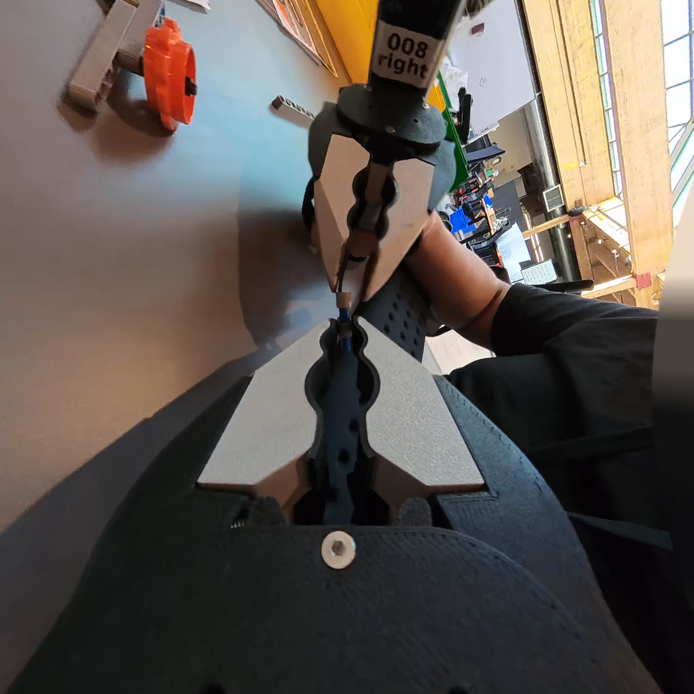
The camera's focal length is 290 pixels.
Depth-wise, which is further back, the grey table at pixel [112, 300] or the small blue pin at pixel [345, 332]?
The small blue pin is further.
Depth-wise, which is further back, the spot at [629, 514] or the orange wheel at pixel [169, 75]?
The spot at [629, 514] is further.
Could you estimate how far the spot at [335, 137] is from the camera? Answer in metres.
I'd say 0.174 metres.
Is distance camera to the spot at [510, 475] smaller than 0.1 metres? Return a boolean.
true
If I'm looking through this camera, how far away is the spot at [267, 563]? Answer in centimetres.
Approximately 4.9 centimetres.
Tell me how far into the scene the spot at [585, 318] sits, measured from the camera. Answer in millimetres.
That's 333 millimetres.
